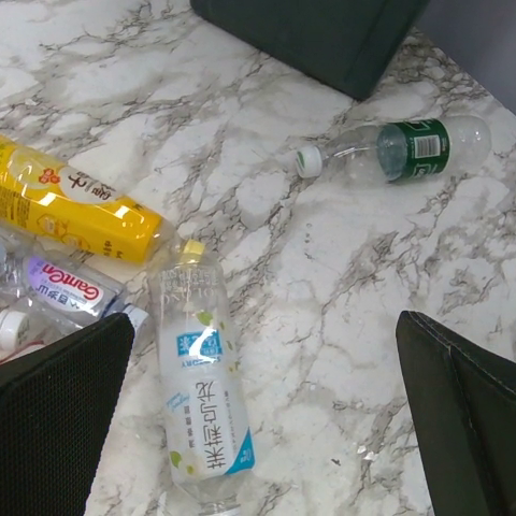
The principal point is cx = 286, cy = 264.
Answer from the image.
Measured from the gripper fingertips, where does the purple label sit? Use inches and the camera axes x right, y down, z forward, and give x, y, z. -6.2, 0.1, 8.0
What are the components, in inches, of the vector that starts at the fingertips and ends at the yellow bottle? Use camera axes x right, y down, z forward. -8.3, -3.3, 8.7
